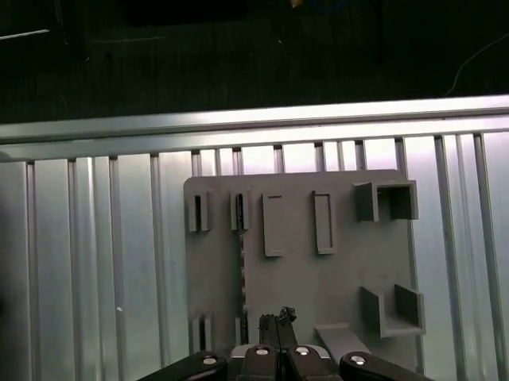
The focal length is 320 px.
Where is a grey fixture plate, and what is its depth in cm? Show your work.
Pixel: (319, 261)
Edge pixels: (188, 277), (412, 268)
Span in the image = √((412 - 188)² + (277 - 268)²) = 224 px
Real span ≈ 20.9 cm
Depth = focal length × real span / span in the image = 320 × 20.9 / 224 = 29.9 cm
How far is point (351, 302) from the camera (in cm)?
29.0
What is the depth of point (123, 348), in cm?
29.1
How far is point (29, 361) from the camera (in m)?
0.288
